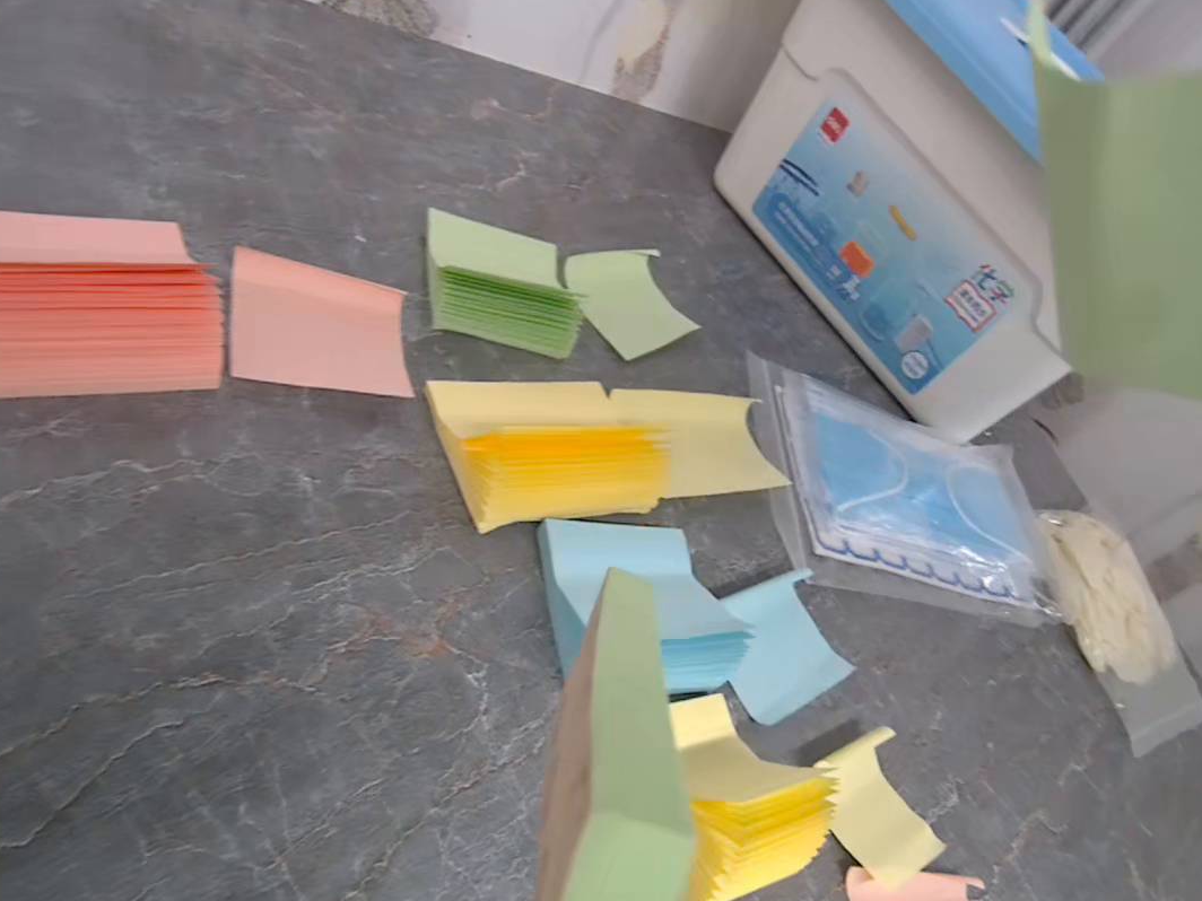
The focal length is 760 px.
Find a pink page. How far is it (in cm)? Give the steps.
Pixel: (314, 324)
Endpoints: (316, 386), (330, 271)
Size in pixels = √((330 − 316)² + (386 − 271)²) = 116 px
Physical size ≈ 5.4 cm
Distance from the camera = focal length × physical size ÷ size in pixels = 760 × 5.4 ÷ 116 = 35.4 cm
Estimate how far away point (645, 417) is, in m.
0.413
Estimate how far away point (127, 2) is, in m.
0.392
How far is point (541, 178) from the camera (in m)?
0.493
